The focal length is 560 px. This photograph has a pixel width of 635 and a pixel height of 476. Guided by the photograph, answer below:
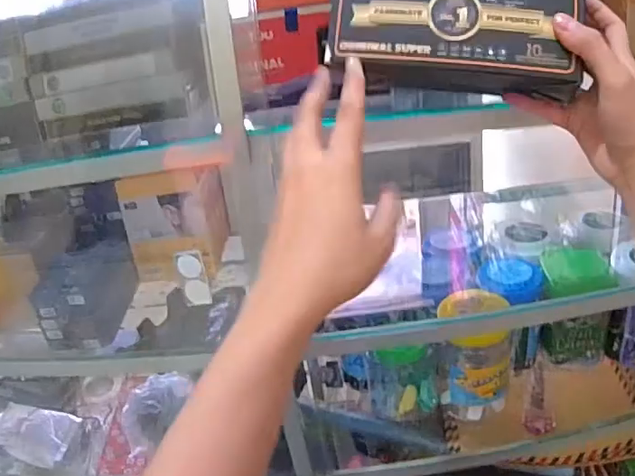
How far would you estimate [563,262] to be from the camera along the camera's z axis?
0.757 metres

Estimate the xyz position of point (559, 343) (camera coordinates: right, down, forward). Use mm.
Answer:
(348, 158, 739)

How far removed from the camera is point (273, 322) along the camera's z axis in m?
0.285

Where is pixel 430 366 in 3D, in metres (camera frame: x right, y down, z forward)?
(0.151, 0.175, 0.724)

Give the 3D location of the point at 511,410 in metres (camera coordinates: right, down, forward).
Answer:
(0.333, 0.307, 0.896)

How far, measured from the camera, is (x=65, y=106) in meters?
0.539

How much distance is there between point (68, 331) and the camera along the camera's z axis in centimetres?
58.6

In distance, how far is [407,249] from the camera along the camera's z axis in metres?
0.803

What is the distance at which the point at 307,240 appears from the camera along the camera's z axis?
301 mm

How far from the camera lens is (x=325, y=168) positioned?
317mm

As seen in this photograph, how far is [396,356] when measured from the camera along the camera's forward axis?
2.397 feet

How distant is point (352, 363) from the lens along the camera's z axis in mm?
803
